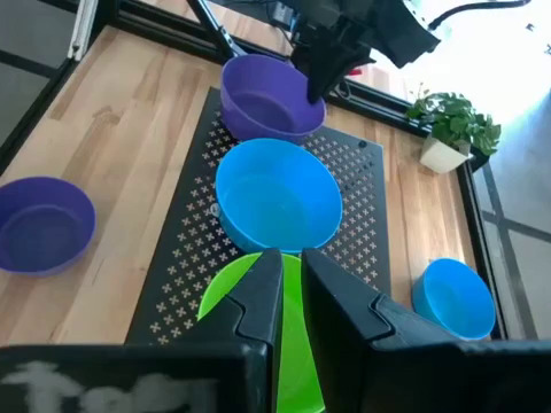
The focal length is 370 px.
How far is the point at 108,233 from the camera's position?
1.508 feet

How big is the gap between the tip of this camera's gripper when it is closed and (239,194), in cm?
25.0

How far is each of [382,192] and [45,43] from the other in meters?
1.841

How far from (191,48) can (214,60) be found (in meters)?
0.046

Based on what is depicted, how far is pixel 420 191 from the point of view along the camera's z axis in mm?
699

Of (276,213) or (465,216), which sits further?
(465,216)

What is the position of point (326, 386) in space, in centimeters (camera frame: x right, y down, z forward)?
(1.1, 4.0, 8.4)

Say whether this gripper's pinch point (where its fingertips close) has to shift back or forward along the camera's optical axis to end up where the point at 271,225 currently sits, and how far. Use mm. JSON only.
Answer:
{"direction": "forward", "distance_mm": 237}

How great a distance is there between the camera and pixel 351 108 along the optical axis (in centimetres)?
74.7

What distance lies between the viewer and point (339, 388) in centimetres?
7.6

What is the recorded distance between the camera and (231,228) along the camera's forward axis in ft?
1.043

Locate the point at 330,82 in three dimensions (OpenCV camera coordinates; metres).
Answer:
(0.059, -0.134, 0.404)

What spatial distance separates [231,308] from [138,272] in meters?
0.415

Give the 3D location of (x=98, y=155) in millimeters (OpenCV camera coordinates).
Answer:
(-247, -71, 511)

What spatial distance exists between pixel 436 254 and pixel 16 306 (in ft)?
1.959

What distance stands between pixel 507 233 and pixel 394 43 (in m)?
2.110

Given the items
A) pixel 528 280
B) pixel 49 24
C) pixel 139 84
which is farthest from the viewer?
pixel 528 280

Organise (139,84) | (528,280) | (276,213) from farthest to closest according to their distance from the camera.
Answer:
(528,280), (139,84), (276,213)

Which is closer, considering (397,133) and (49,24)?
(397,133)

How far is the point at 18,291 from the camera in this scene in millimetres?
393

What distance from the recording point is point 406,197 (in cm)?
67.7

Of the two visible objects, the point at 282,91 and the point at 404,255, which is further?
the point at 404,255

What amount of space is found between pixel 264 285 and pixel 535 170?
3.020 meters

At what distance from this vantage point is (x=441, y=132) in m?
0.667

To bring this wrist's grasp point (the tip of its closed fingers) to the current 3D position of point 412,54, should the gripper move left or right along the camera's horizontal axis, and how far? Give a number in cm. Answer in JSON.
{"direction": "right", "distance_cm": 12.2}

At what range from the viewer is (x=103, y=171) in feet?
1.645

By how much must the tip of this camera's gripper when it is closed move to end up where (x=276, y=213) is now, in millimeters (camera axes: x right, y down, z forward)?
(-7, -11, 246)
